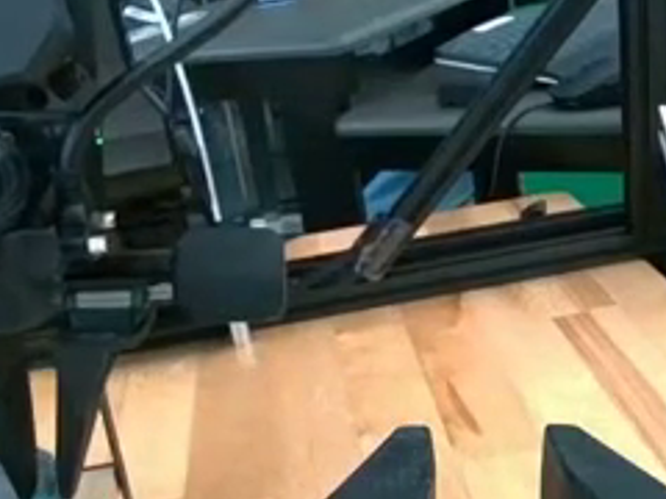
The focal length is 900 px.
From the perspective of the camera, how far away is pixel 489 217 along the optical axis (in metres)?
0.759

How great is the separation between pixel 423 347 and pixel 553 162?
0.313 meters

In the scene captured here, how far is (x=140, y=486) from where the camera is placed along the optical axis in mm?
477

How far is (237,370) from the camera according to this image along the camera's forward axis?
0.583 metres

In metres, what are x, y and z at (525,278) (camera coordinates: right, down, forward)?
(0.140, 0.021, 0.643)

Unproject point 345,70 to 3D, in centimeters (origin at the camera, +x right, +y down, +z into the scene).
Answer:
(1.4, -17.7, 91.1)

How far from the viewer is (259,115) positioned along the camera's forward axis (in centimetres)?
97.2

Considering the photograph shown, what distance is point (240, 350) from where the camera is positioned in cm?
60.8

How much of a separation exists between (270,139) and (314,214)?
0.092 m

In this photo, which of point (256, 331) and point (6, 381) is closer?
point (6, 381)

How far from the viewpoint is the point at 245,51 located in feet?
3.102

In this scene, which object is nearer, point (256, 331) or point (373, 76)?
point (256, 331)

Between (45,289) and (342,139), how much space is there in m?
0.648

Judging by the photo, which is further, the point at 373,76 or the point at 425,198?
the point at 373,76

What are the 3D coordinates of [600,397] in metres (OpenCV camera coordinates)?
(0.148, 0.082, 0.483)

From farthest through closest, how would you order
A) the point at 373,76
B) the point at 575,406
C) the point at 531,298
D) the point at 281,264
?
1. the point at 373,76
2. the point at 531,298
3. the point at 575,406
4. the point at 281,264

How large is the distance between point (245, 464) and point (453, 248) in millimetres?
266

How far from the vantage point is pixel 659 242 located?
636 mm

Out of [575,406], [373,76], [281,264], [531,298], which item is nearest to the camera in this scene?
[281,264]

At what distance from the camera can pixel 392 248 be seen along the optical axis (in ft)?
2.054

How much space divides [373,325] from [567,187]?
12.22 inches

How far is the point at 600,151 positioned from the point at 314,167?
31.1cm

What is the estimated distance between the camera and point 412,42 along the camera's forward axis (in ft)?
3.408
